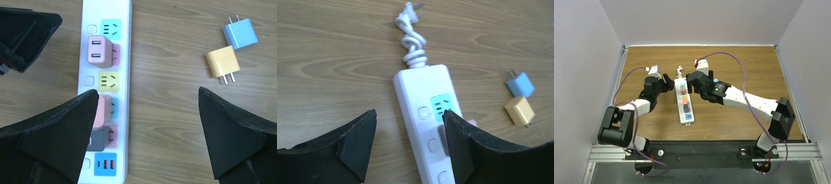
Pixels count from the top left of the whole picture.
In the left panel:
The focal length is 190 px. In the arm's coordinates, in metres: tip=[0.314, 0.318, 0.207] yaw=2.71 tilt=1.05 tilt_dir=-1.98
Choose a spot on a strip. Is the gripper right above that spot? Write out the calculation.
Strip: pixel (121, 47)
Going straight down, the gripper lands at: (155, 98)
Gap right in the picture ≈ -0.051 m
Gap up in the picture ≈ 0.080 m
Picture right, in the arm's axes = (cos(yaw), sin(yaw)) = (cos(2.71), sin(2.71)) = (-0.908, 0.418)
Picture up, in the arm's axes = (-sin(yaw), cos(yaw)) = (-0.418, -0.908)
Move = gap right × picture right + gap up × picture up = -0.051 × (-0.908, 0.418) + 0.080 × (-0.418, -0.908) = (0.013, -0.094) m
Target = tip + move = (0.314, 0.318) + (0.013, -0.094) = (0.327, 0.224) m
Distance to move = √(0.013² + (-0.094)²) = 0.095 m
Lined up (within 0.02 m)? 0.095 ≥ 0.02, so no
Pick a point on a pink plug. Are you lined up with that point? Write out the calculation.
Pink plug: pixel (99, 51)
Going straight down, the gripper lands at: (155, 98)
Gap right in the picture ≈ -0.073 m
Gap up in the picture ≈ 0.063 m
Picture right, in the arm's axes = (cos(yaw), sin(yaw)) = (cos(2.71), sin(2.71)) = (-0.908, 0.418)
Picture up, in the arm's axes = (-sin(yaw), cos(yaw)) = (-0.418, -0.908)
Move = gap right × picture right + gap up × picture up = -0.073 × (-0.908, 0.418) + 0.063 × (-0.418, -0.908) = (0.040, -0.088) m
Target = tip + move = (0.314, 0.318) + (0.040, -0.088) = (0.354, 0.230) m
Distance to move = √(0.040² + (-0.088)²) = 0.097 m
Lined up (within 0.02 m)? 0.097 ≥ 0.02, so no
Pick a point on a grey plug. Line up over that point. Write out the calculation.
Grey plug: pixel (98, 139)
Going straight down, the gripper lands at: (155, 98)
Gap right in the picture ≈ -0.075 m
Gap up in the picture ≈ -0.055 m
Picture right, in the arm's axes = (cos(yaw), sin(yaw)) = (cos(2.71), sin(2.71)) = (-0.908, 0.418)
Picture up, in the arm's axes = (-sin(yaw), cos(yaw)) = (-0.418, -0.908)
Move = gap right × picture right + gap up × picture up = -0.075 × (-0.908, 0.418) + (-0.055) × (-0.418, -0.908) = (0.091, 0.019) m
Target = tip + move = (0.314, 0.318) + (0.091, 0.019) = (0.405, 0.337) m
Distance to move = √(0.091² + 0.019²) = 0.093 m
Lined up already (within 0.02 m)? 0.093 ≥ 0.02, so no
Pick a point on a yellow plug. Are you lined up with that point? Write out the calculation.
Yellow plug: pixel (223, 63)
Going straight down, the gripper lands at: (155, 98)
Gap right in the picture ≈ 0.108 m
Gap up in the picture ≈ 0.054 m
Picture right, in the arm's axes = (cos(yaw), sin(yaw)) = (cos(2.71), sin(2.71)) = (-0.908, 0.418)
Picture up, in the arm's axes = (-sin(yaw), cos(yaw)) = (-0.418, -0.908)
Move = gap right × picture right + gap up × picture up = 0.108 × (-0.908, 0.418) + 0.054 × (-0.418, -0.908) = (-0.121, -0.004) m
Target = tip + move = (0.314, 0.318) + (-0.121, -0.004) = (0.193, 0.314) m
Distance to move = √((-0.121)² + (-0.004)²) = 0.121 m
Lined up (within 0.02 m)? 0.121 ≥ 0.02, so no
